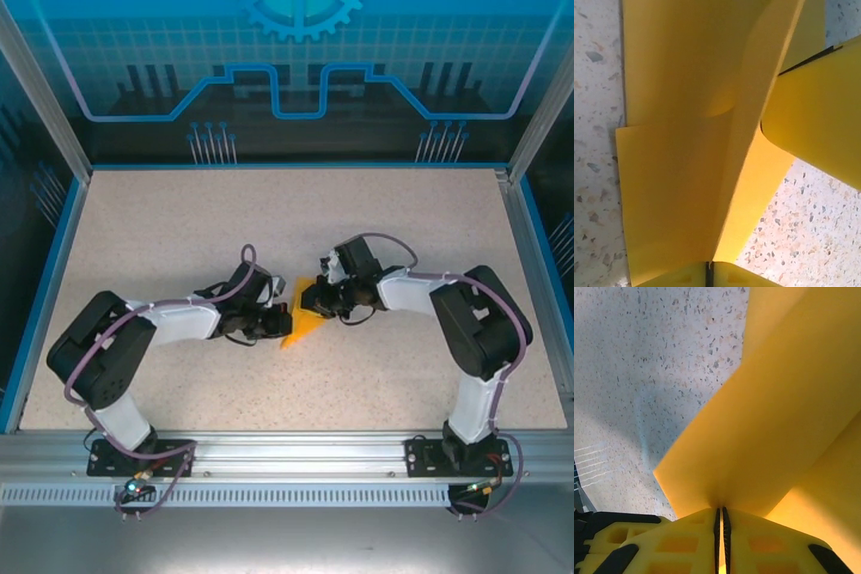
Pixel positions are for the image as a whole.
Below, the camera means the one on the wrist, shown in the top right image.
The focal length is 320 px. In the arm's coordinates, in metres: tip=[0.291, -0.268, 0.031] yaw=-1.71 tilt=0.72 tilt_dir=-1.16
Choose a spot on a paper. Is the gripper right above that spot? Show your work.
Paper: pixel (689, 122)
Going straight down, the gripper lands at: (680, 259)
Offset right in the picture ≈ 0.005 m
Offset up in the picture ≈ 0.046 m
Picture right, in the arm's axes = (cos(yaw), sin(yaw)) = (cos(-1.71), sin(-1.71)) = (-0.139, -0.990)
Picture up, in the arm's axes = (-sin(yaw), cos(yaw)) = (0.990, -0.139)
Move = offset right · picture right + offset up · picture up = 0.005 · (-0.139, -0.990) + 0.046 · (0.990, -0.139) = (0.045, -0.011) m
Goal = tip + move = (0.291, -0.268) + (0.045, -0.011) = (0.336, -0.279) m
Distance to move = √(0.045² + (-0.011)²) = 0.046 m
Lined up (within 0.02 m)? 0.046 ≥ 0.02, so no
